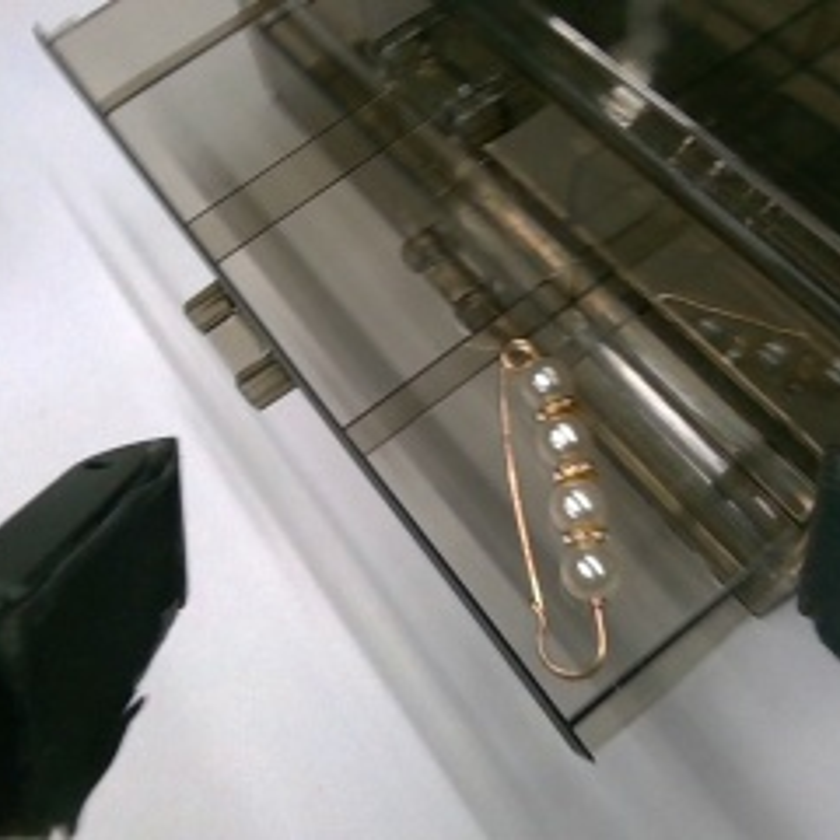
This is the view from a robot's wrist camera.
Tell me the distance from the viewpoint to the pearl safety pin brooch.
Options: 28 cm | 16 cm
16 cm
